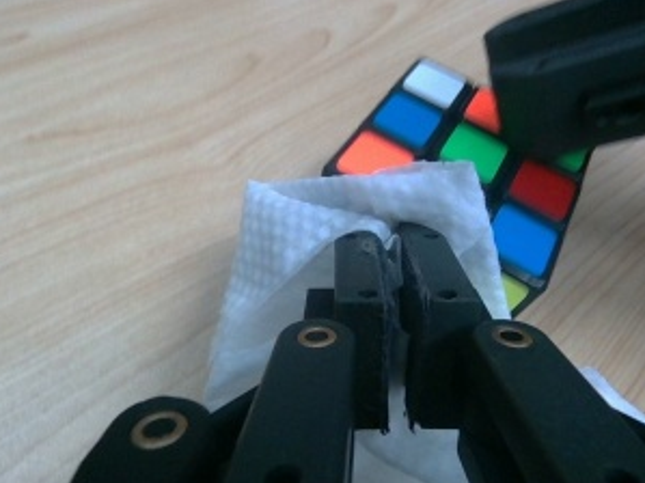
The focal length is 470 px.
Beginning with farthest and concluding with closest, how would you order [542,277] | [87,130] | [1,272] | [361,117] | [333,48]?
[333,48] > [361,117] > [87,130] > [1,272] > [542,277]

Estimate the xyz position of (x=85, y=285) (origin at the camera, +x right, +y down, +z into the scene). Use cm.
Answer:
(-7.1, 1.3, 14.4)

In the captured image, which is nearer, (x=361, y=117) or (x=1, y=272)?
(x=1, y=272)

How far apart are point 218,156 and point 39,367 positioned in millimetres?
91

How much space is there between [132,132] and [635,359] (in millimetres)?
197

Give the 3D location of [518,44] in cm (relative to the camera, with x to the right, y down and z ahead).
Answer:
(5.4, -5.4, 12.6)

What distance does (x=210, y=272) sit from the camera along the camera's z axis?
0.151m

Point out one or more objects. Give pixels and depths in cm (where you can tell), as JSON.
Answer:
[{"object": "cube", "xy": [445, 152]}, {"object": "white tissue", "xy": [318, 238], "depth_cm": 9.6}]

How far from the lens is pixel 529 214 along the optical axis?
10.7cm

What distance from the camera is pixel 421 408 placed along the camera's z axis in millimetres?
71

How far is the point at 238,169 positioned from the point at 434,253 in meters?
0.111

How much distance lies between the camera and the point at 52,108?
181 mm

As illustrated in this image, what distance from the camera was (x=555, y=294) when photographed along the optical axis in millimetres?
164

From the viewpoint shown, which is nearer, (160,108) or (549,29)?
(549,29)

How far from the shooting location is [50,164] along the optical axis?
167 mm

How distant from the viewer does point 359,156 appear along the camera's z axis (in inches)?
4.11

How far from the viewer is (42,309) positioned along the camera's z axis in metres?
0.138

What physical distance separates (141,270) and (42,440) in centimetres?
5.2
